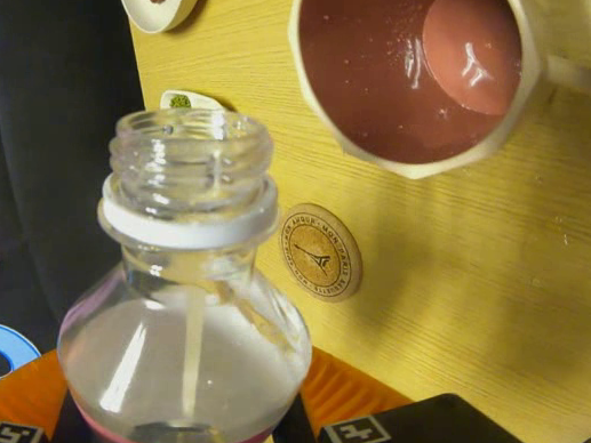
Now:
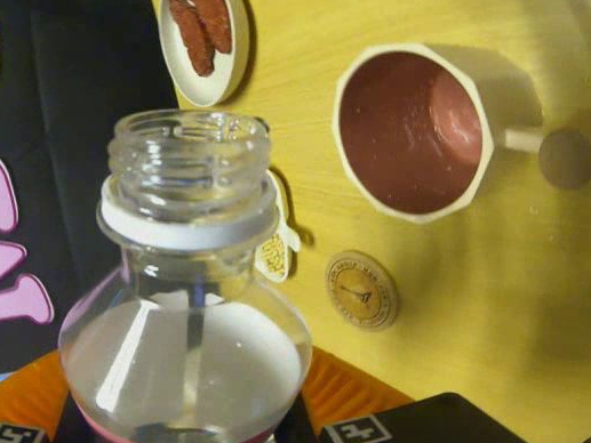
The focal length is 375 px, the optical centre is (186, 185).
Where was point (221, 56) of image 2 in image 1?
out of view
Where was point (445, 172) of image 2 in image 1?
[436, 116]
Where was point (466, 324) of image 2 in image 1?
[438, 302]
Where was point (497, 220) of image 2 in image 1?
[490, 184]
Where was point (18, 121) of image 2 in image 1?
out of view
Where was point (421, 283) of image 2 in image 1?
[387, 248]
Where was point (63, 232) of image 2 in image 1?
[4, 170]
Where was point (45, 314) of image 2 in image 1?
out of view
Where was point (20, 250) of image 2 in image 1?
out of view
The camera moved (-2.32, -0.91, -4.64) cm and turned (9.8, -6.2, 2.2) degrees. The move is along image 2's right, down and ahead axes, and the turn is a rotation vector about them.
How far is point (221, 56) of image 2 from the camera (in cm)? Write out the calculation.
Same point in image 1: out of view, so can't triangulate
Estimated depth ≈ 44.2 cm
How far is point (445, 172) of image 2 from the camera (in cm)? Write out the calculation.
Same point in image 1: (436, 116)
Lens distortion: too large to triangulate
Estimated depth ≈ 18.2 cm
